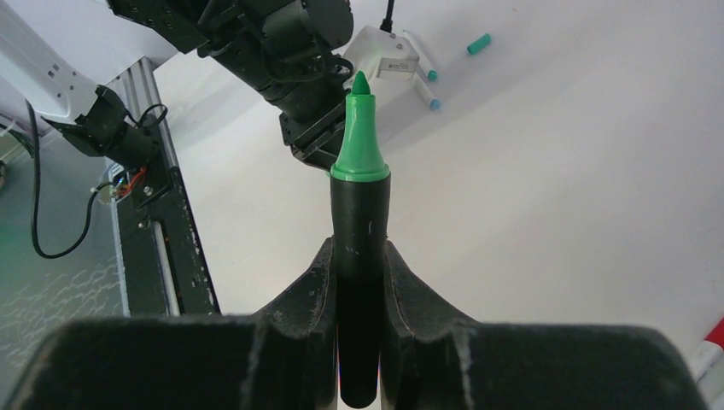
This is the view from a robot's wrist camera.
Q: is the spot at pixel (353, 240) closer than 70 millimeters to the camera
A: No.
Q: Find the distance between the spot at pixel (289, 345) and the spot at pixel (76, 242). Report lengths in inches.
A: 28 inches.
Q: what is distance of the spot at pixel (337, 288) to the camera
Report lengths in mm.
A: 103 millimeters.
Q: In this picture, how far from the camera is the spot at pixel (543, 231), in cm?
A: 35 centimeters.
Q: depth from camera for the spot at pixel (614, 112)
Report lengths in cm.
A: 38 centimeters.
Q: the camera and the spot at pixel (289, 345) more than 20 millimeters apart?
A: Yes.
